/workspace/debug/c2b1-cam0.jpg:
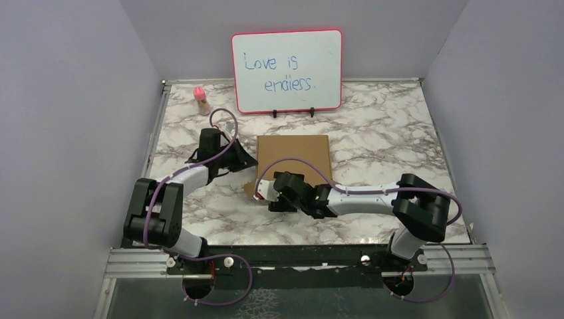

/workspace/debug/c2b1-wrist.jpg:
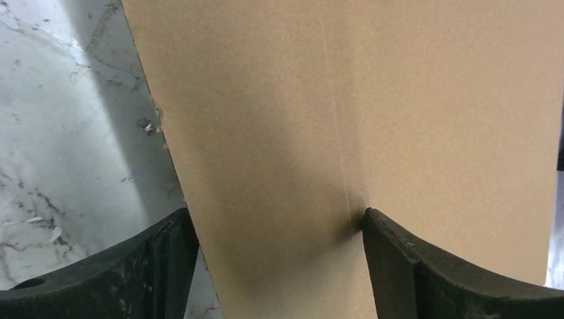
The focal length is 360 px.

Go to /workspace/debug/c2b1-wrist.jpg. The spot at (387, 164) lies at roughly 149 millimeters from the camera.
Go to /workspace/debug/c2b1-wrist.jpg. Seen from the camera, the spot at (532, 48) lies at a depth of 176 millimeters.
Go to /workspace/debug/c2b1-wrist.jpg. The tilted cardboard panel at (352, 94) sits 135 millimeters from the camera.
